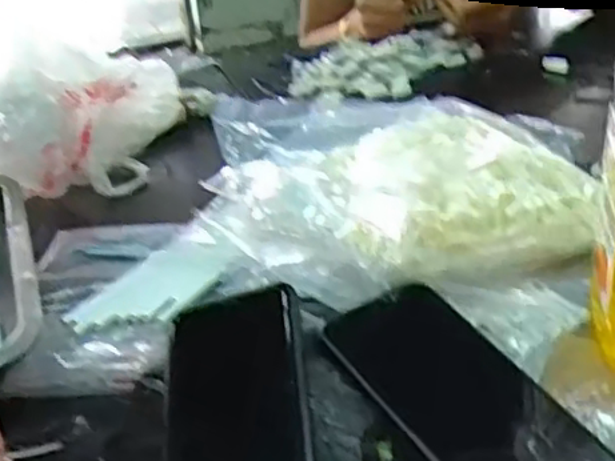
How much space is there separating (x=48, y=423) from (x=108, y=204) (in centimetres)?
30.2

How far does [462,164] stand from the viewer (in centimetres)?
55.8

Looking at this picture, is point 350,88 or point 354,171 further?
point 350,88

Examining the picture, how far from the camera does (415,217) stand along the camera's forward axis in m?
0.512

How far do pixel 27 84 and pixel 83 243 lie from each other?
0.159m

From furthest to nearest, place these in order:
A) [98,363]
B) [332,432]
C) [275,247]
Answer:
[275,247]
[98,363]
[332,432]

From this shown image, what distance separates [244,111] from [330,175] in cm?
12.5

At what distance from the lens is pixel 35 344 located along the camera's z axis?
50.1cm

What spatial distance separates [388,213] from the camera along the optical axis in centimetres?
53.0

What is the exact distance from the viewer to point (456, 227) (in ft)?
1.700

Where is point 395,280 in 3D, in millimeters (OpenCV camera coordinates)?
(53, 30, 494)

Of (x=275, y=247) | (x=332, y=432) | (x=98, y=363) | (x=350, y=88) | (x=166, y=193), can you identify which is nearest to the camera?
(x=332, y=432)

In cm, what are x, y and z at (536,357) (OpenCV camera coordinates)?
(13.0, 7.2, 46.5)

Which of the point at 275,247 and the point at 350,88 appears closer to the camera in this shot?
the point at 275,247

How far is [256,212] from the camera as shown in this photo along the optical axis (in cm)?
60.3

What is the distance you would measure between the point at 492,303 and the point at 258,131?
0.257 m

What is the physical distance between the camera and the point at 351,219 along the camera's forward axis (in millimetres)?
535

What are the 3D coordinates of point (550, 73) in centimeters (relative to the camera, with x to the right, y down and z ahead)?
(27.3, -17.6, 92.1)

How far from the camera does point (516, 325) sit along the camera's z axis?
503mm

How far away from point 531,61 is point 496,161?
0.446 meters

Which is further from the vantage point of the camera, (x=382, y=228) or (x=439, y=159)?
(x=439, y=159)

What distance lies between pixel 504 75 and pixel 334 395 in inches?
24.63

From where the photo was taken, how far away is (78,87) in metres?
0.761
